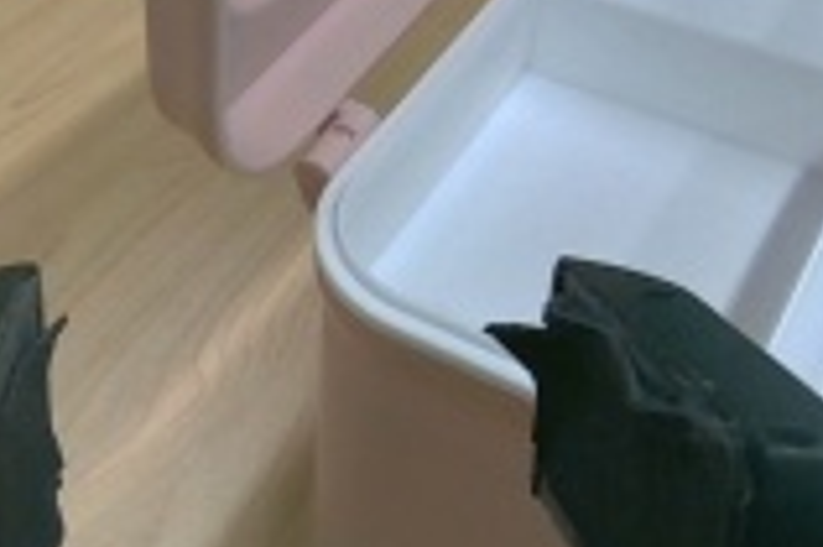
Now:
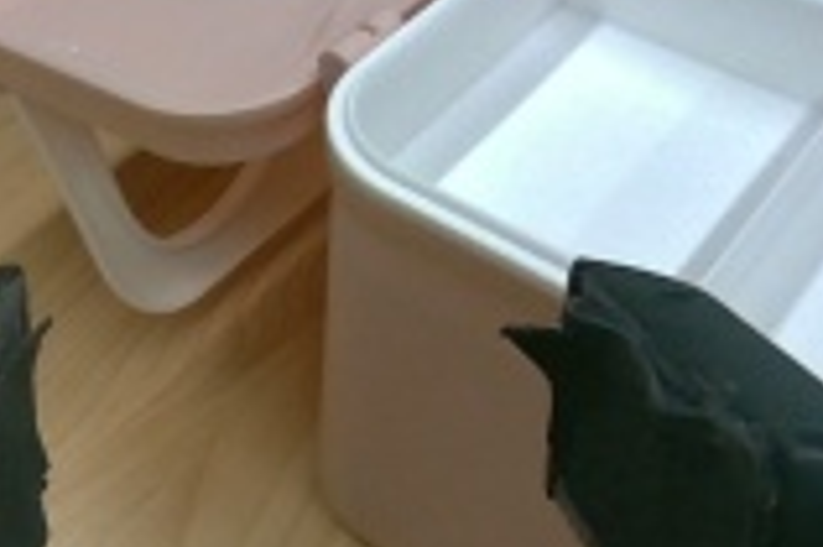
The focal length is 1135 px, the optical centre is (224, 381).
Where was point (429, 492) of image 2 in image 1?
out of view
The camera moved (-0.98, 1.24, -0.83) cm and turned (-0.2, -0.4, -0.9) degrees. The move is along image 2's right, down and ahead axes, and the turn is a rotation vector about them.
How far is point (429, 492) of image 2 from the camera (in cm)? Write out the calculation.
Match in image 1: out of view, so can't triangulate
Estimated depth ≈ 25.8 cm
